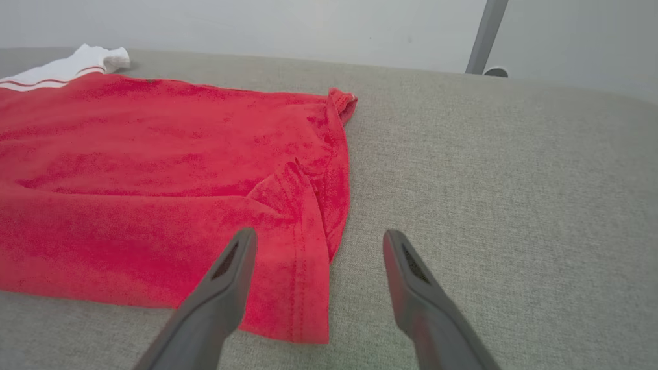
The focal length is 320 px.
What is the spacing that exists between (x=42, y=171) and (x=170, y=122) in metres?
0.102

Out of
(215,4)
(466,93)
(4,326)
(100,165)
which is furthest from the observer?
(215,4)

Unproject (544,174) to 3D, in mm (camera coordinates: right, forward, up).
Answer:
(163, 246, 8)

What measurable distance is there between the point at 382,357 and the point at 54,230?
20.2 centimetres

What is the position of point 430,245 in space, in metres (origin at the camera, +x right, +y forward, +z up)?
(0.062, 0.200, -0.037)

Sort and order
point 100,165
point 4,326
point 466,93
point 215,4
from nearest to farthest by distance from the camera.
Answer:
point 4,326, point 100,165, point 466,93, point 215,4

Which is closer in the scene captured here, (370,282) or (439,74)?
(370,282)

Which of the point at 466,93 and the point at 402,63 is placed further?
the point at 402,63

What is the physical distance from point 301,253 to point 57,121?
27.4 cm

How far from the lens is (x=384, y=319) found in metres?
0.172

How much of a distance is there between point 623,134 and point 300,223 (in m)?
0.310

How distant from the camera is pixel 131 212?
181 millimetres

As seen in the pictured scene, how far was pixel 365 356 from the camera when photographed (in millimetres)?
162

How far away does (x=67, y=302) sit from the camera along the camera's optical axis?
17.8 centimetres

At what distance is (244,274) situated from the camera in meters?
0.089

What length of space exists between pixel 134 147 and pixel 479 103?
1.037 ft

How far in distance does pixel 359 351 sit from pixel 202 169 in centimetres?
16.2

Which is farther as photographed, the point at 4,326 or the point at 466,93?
the point at 466,93

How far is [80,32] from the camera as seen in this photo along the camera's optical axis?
25.68 inches

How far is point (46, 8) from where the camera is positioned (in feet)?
2.035

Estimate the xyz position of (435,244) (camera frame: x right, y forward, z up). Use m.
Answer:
(0.066, 0.201, -0.037)

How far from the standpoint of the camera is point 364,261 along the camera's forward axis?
0.632ft

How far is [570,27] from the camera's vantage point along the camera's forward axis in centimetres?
51.1
